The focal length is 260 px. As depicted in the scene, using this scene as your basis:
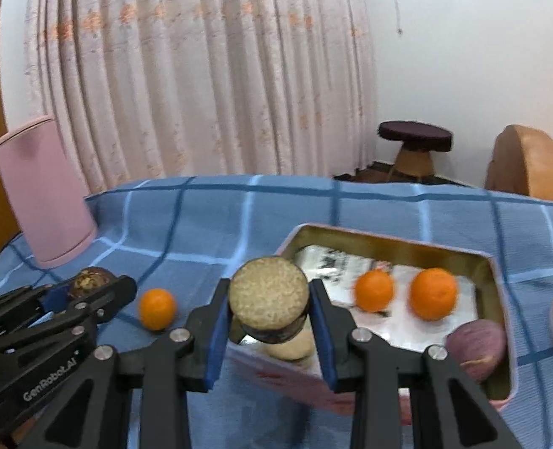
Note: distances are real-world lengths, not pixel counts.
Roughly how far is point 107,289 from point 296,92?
159.1 cm

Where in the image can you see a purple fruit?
(477, 349)

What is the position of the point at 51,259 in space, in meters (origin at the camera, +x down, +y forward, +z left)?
(0.057, 0.293, 0.357)

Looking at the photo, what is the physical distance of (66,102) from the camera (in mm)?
636

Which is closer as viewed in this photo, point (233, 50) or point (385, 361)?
point (385, 361)

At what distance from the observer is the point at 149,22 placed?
75.0 centimetres

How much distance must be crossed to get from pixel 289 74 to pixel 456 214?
4.633 ft

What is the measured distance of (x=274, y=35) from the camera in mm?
1152

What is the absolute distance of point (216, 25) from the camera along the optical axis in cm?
95.3

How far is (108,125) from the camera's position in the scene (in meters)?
0.795

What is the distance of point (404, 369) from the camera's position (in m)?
0.065

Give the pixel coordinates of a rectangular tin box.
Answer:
[500,313]

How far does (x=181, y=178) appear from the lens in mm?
378

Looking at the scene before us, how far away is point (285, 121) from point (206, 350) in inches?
58.61

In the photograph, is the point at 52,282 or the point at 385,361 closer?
the point at 385,361

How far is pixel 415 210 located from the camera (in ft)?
0.862

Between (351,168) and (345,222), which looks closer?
(345,222)

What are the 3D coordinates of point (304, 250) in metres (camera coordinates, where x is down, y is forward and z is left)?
(0.027, 0.270, -0.030)

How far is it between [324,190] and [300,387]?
22.1 cm
